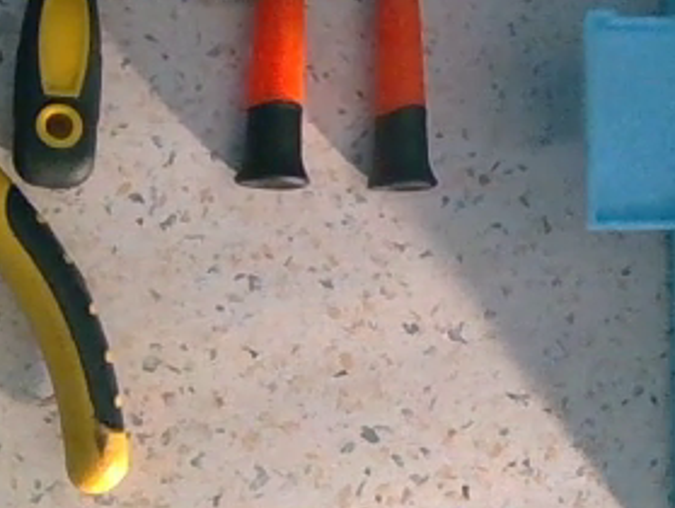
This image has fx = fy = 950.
**Question:** what depth is the spot at pixel <218, 371> at
Answer in centimetres.
**Answer:** about 20.7 centimeters

**Question:** how far past the spot at pixel <93, 465> is the spot at pixel <472, 468>, depth-wise
Answer in centimetres.
**Answer:** about 4.3 centimeters

**Question:** The spot at pixel <218, 371> from the spot at pixel <93, 465>, distance, in centimetres?
**Answer:** about 3.4 centimeters

